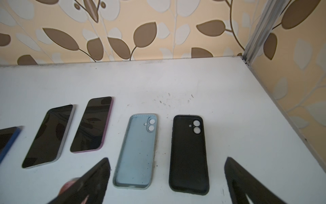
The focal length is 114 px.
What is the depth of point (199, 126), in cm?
28.4
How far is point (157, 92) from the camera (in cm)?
36.7
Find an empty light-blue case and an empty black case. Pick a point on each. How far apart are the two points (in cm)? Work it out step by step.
Empty light-blue case: at (139, 151), depth: about 25.4 cm
Empty black case: at (188, 153), depth: about 24.5 cm
Offset across the image: about 10.8 cm
Depth offset = 25.4 - 24.5 = 0.9 cm
Distance = sqrt(offset across the image^2 + depth offset^2) = sqrt(10.8^2 + 0.9^2) = 10.8 cm
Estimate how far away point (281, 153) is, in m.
0.24
